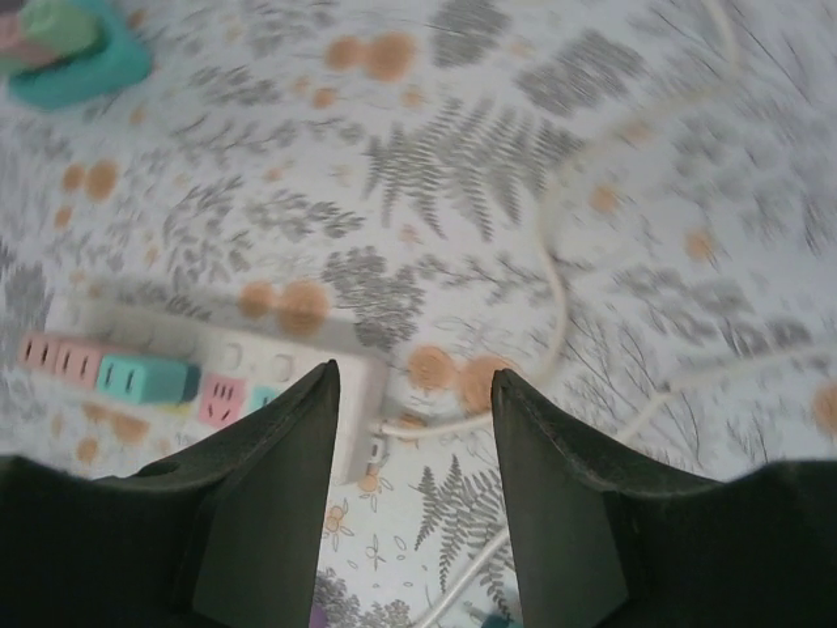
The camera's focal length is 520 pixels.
1. Name the side of the teal cube-shaped charger plug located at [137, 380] where the white power strip is, right or left.
Right.
2. Is the white power strip's pixel column index in the image lower than the teal cube-shaped charger plug's?
No.
